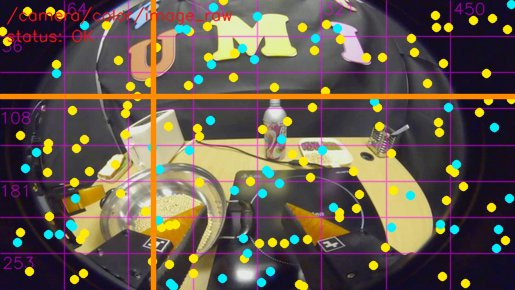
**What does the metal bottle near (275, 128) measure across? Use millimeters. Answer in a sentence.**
The physical width of the metal bottle near (275, 128) comes out to 64 mm.

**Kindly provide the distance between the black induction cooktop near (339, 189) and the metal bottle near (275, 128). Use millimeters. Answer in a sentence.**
Measured in 3D, the distance from the black induction cooktop near (339, 189) to the metal bottle near (275, 128) is 232 mm.

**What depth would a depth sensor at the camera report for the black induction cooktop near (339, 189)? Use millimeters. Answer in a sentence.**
Measured from the camera, the black induction cooktop near (339, 189) is 243 mm away.

